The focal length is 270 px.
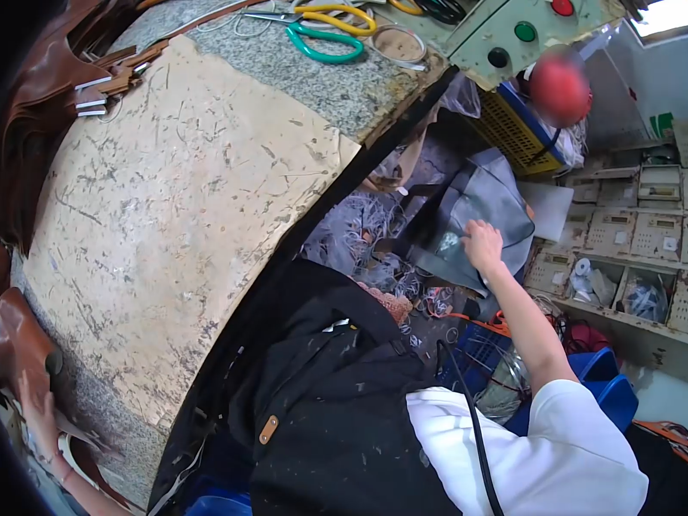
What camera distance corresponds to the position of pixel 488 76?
282mm

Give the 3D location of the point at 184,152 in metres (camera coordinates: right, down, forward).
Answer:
(-0.183, -0.118, 0.241)

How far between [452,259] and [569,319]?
53.9 cm

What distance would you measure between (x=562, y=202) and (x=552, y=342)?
900 mm

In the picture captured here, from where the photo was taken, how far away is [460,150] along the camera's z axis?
1.055m

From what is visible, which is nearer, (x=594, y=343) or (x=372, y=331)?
(x=372, y=331)

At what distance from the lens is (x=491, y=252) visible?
0.436m

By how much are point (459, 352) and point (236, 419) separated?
93.4cm

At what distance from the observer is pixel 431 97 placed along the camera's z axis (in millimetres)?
345

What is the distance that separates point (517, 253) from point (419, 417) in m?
0.521

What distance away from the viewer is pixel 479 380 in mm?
801

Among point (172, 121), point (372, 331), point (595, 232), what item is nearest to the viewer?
point (172, 121)

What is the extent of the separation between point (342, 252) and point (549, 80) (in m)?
1.035

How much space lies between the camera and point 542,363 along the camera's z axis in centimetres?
26.5

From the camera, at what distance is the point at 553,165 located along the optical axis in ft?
2.604

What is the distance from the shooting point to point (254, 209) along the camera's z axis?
0.260 m

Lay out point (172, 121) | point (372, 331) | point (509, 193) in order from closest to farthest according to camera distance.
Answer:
point (172, 121) < point (372, 331) < point (509, 193)

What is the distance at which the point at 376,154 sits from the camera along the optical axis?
0.338 meters

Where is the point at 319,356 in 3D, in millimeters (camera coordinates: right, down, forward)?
(-32, 119, 306)

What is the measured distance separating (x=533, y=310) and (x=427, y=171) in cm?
81.8

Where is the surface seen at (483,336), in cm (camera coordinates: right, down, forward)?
(56.8, 32.8, 94.9)

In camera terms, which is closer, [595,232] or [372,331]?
[372,331]
